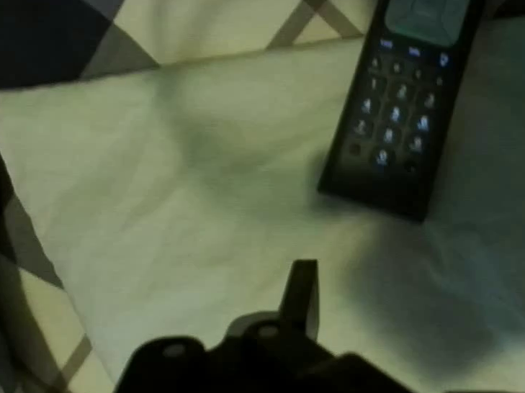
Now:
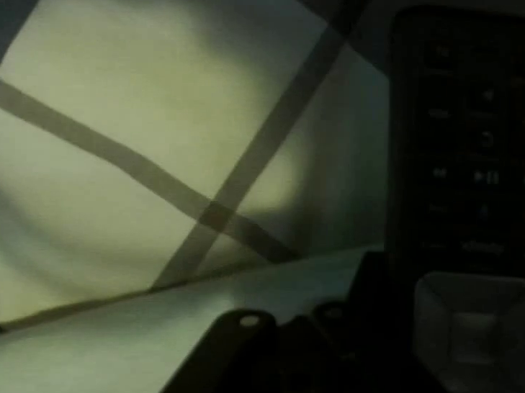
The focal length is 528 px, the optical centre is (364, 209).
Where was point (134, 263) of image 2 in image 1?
[254, 30]
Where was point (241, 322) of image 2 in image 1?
on the gripper
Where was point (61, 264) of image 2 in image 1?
[205, 26]
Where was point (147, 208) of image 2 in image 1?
out of view
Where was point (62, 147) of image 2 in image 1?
out of view
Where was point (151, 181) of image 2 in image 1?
out of view
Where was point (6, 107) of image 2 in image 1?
out of view
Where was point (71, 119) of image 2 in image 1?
out of view
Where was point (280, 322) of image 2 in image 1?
on the gripper
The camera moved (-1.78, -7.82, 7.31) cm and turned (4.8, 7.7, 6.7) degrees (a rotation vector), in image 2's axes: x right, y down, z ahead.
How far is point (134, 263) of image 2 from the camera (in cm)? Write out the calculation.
Match in image 1: (254, 30)
Lens distortion: small
Corrected for the turn = (254, 30) rotated by (-4.8, -7.7, -6.7) degrees = (163, 90)
Shift in y = 90 - 263 = -173 px
Pixels from centre = 90 - 209 = -119 px
Depth = (focal length * move down - pixels from centre * move ahead) / shift = (528 * (-7.82) - (-119) * 7.31) / (-173) = (-4128.96 - (-869.89)) / (-173) = -3259.07 / (-173) = 18.8 cm
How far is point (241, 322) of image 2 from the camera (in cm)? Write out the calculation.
Match in image 1: it moves with the camera, so can't triangulate
Estimated depth ≈ 11.8 cm
